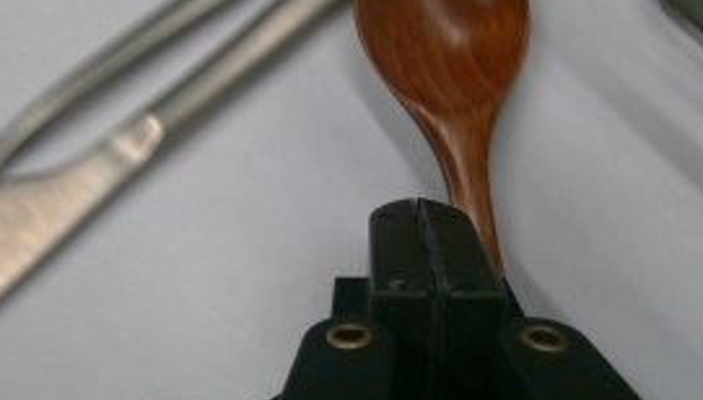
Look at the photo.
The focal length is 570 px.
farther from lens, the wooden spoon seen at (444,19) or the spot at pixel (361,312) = The wooden spoon seen at (444,19)
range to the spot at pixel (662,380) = 4.3 inches
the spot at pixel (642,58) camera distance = 5.5 inches
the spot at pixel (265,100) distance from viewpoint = 5.5 inches
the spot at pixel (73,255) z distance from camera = 5.0 inches
